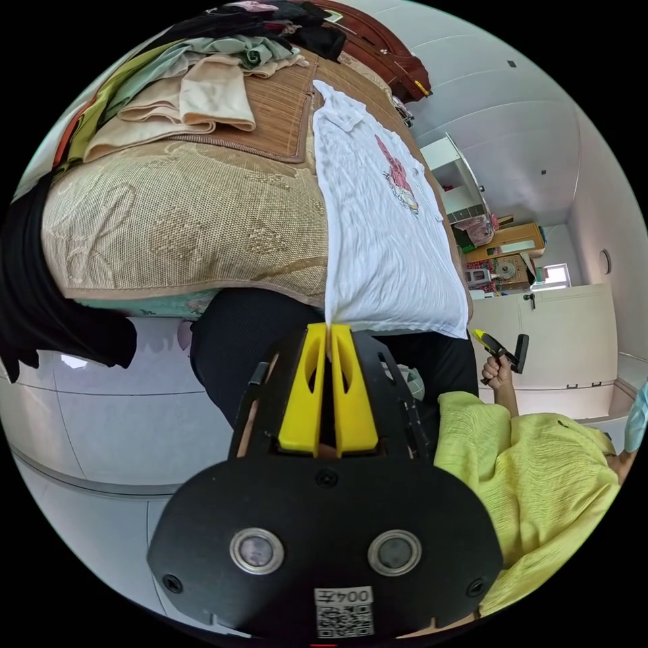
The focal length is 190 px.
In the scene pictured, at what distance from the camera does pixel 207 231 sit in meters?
0.11

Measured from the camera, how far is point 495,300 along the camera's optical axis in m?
1.60

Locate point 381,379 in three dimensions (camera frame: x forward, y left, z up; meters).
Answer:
(0.084, -0.025, -0.022)

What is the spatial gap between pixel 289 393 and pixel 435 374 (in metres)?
0.56

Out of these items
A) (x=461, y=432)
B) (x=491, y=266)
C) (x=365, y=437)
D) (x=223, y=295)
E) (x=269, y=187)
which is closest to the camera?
(x=365, y=437)

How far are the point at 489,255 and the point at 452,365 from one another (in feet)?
14.43

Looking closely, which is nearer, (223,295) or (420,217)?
(223,295)

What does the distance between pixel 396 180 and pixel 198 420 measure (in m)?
1.01

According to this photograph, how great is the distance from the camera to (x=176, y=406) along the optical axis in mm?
548

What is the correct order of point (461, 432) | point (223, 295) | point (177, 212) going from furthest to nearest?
point (461, 432), point (223, 295), point (177, 212)

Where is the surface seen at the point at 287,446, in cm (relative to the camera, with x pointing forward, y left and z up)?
(6.0, 1.4, -4.1)

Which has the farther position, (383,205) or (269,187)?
(383,205)

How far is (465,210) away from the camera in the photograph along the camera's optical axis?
6.106 ft

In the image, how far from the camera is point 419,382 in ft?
1.51

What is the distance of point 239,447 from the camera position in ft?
0.19

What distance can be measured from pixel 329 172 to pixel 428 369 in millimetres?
571

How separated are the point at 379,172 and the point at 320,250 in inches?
12.83

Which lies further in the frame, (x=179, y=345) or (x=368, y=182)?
(x=179, y=345)

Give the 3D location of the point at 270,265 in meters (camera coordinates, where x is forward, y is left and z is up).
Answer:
(0.150, 0.048, 0.055)

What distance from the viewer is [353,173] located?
0.24 meters

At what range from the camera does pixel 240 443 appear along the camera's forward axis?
2.36 inches

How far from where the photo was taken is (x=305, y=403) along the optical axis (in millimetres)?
73

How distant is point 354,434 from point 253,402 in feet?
0.14
